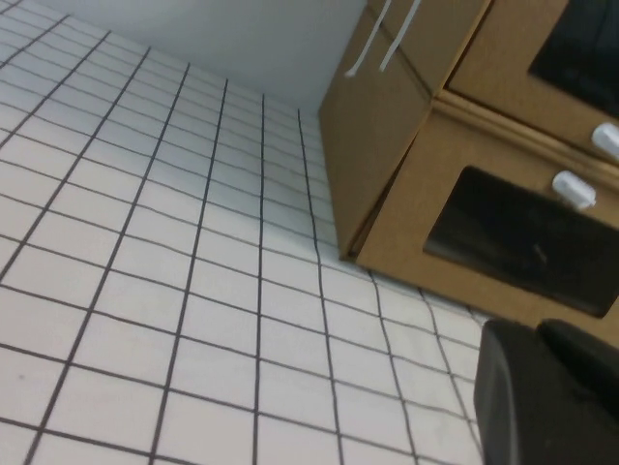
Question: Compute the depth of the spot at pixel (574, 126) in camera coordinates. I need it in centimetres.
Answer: 41.4 centimetres

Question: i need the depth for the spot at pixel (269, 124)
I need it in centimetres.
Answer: 66.0 centimetres

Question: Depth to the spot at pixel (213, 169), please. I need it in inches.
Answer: 20.0 inches

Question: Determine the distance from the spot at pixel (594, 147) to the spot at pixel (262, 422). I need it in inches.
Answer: 12.0 inches

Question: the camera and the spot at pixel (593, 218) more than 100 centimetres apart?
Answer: no

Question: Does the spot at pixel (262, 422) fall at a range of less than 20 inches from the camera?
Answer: yes

